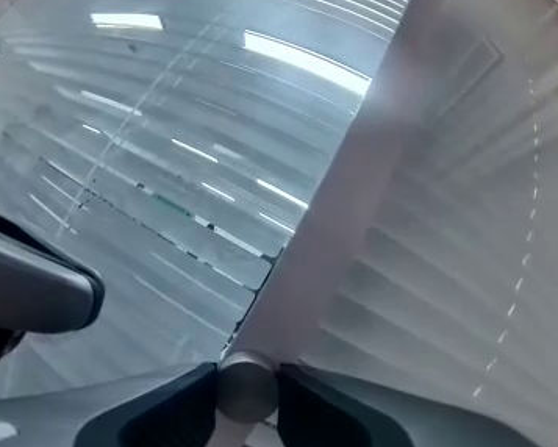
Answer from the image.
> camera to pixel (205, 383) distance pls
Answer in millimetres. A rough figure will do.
85 millimeters
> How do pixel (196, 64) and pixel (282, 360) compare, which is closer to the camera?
pixel (282, 360)
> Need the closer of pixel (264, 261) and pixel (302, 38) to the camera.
pixel (264, 261)
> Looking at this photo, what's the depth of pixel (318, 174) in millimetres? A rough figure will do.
158 millimeters
